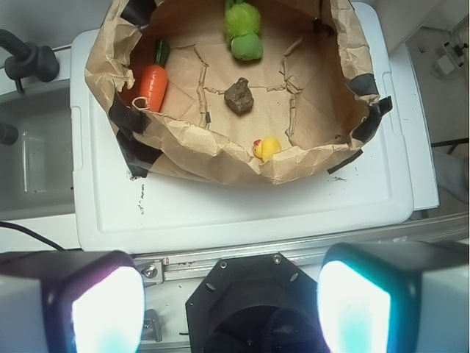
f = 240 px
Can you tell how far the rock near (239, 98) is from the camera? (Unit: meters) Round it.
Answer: 0.29m
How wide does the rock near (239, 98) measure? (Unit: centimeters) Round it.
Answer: 4cm
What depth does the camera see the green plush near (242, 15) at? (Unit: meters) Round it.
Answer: 0.27m
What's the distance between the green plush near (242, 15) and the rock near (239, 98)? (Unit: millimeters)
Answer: 94mm
